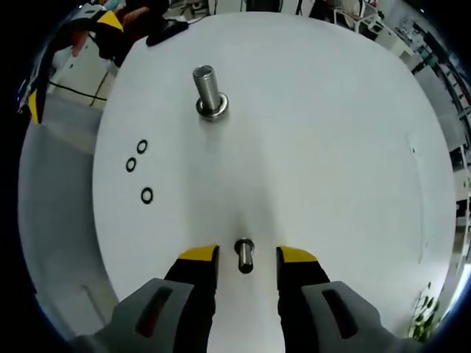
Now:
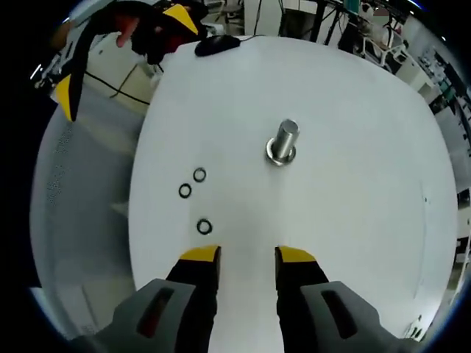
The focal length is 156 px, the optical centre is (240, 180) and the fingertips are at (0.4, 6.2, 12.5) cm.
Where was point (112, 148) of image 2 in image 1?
[83, 149]
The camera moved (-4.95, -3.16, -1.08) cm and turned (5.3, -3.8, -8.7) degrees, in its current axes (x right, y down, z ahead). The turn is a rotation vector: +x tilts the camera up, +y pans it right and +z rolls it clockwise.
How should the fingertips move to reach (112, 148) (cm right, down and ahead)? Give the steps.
In image 1: (83, 149)
Lens distortion: too large to triangulate
Estimated depth ~ 17.7 cm
Right of the camera ~ -19.8 cm
Down from the camera ~ -4.9 cm
Offset = (right, down, depth) - fingertips = (-19.8, -4.9, 17.7) - (0.4, 6.2, 12.5) = (-20.2, -11.1, 5.2) cm
Is that point where the fingertips would close? no
